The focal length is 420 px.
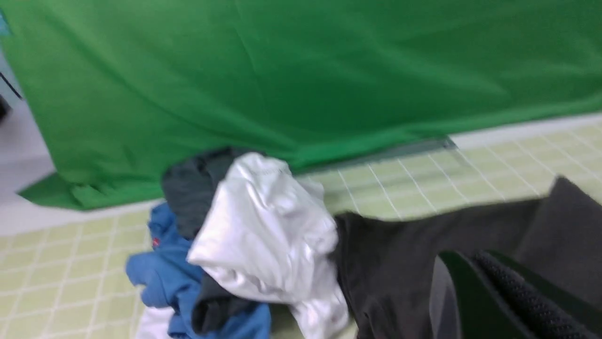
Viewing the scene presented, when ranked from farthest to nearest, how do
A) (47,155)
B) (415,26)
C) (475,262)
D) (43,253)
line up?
1. (47,155)
2. (415,26)
3. (43,253)
4. (475,262)

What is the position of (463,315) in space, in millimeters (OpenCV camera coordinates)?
(33, 29, 88)

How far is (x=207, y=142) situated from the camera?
65.5 centimetres

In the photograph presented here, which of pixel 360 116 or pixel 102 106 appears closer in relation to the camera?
pixel 102 106

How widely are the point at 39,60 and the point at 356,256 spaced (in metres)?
0.478

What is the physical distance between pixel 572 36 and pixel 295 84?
17.63 inches

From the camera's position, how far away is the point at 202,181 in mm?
486

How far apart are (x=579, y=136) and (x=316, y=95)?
42.4 centimetres

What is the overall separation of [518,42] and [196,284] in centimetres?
59.6

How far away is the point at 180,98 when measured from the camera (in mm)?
611

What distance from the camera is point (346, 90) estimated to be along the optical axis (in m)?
0.648

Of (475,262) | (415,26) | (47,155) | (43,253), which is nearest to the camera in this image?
(475,262)

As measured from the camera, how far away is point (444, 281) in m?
0.107

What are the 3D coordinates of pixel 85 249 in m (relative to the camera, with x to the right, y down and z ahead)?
(-0.282, 0.097, 0.556)

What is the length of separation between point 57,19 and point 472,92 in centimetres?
60.7

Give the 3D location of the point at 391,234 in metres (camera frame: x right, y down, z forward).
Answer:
(0.107, 0.073, 0.514)

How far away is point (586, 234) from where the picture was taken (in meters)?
0.458

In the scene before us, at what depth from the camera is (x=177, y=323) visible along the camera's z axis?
39.6 centimetres

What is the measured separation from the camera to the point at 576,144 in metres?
0.659

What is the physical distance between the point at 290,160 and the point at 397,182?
6.64 inches

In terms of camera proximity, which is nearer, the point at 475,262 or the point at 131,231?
the point at 475,262

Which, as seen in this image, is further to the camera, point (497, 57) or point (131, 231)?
point (497, 57)

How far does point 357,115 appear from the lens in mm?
672
